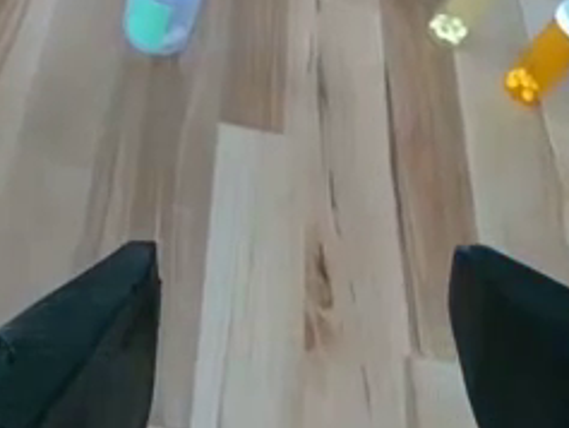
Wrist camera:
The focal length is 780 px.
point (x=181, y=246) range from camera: 0.326 metres
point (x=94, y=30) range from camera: 0.365 metres
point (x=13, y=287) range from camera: 0.296 metres
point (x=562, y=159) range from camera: 0.418 metres
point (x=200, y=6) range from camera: 0.393 metres
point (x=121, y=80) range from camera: 0.357 metres
